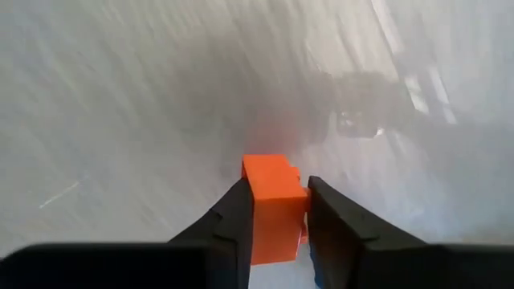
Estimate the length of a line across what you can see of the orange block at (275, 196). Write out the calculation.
True size ≈ 4.3 cm
Endpoints: (271, 155), (283, 261)
Size in the image = √((283 - 271)² + (261 - 155)²) = 107 px
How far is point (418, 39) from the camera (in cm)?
10.6
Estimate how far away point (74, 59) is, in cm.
11.9
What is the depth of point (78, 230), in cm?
16.0
